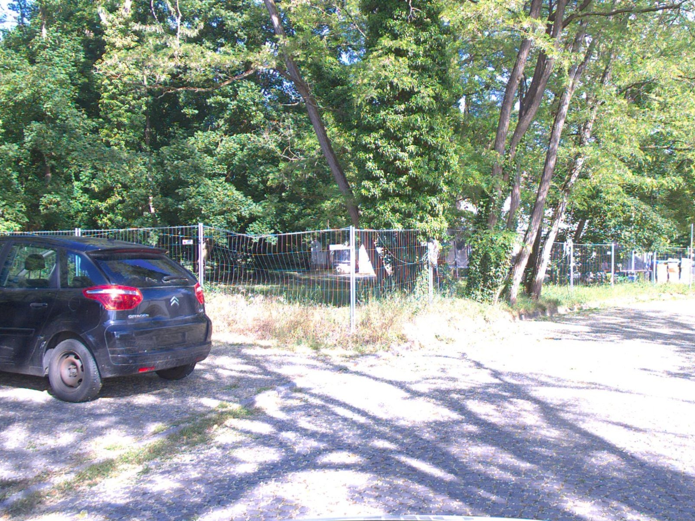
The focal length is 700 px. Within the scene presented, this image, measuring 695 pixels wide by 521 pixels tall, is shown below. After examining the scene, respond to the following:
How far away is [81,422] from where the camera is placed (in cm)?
664

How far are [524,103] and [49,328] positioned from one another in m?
11.8

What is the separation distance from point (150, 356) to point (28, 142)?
73.9ft

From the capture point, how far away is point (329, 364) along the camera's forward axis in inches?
411

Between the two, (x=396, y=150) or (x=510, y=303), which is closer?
(x=396, y=150)

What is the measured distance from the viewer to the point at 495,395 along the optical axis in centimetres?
789

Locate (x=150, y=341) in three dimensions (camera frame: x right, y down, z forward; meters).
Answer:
(-2.06, 0.80, 7.45)

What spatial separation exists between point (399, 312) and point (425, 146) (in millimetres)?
4286

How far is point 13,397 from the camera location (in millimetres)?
7617

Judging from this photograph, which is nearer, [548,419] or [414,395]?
[548,419]

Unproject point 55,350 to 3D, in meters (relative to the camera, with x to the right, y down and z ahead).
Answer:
(-3.08, 0.91, 7.58)

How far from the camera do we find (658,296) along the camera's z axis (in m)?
27.3

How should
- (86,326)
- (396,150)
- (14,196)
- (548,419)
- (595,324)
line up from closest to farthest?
(548,419)
(86,326)
(396,150)
(595,324)
(14,196)

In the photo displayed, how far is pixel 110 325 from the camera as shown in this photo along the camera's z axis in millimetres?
7215

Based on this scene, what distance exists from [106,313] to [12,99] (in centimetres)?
2255

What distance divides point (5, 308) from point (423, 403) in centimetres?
447

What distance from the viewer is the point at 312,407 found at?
735 cm

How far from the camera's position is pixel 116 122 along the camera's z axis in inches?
1218

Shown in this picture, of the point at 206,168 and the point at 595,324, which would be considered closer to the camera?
the point at 595,324

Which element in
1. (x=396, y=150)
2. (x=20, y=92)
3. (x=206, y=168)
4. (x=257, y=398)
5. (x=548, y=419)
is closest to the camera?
(x=548, y=419)

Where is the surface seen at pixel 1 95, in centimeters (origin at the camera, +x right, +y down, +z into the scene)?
(-1299, -591, 2697)

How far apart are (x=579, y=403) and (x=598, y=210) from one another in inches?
869

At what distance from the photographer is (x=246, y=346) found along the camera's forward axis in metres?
12.1
